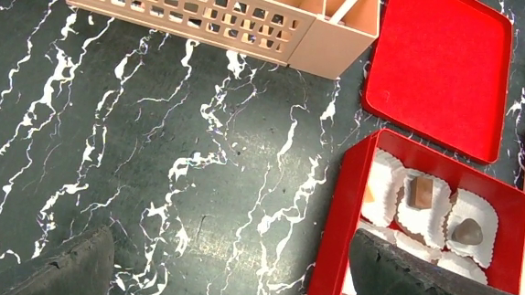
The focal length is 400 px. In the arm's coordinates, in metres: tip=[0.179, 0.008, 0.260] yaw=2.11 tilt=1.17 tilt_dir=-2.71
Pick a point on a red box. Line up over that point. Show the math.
Red box: at (419, 158)
Spot straight below the gripper: (168, 277)
Offset right in the image: about 0.266 m
Offset up in the image: about 0.131 m
Image right, in the arm's axes = (cos(yaw), sin(yaw)) = (cos(2.11), sin(2.11)) = (-0.513, 0.858)
Image up, in the arm's axes = (-sin(yaw), cos(yaw)) = (-0.858, -0.513)
Move = offset right * image right + offset up * image up = 0.266 * (-0.513, 0.858) + 0.131 * (-0.858, -0.513) = (-0.249, 0.161) m
Goal = tip + move = (0.179, 0.008) + (-0.249, 0.161) = (-0.070, 0.169) m
Distance to move = sqrt((-0.249)^2 + 0.161^2) = 0.297 m
Already lined up (within 0.02 m)? 0.297 >= 0.02, so no
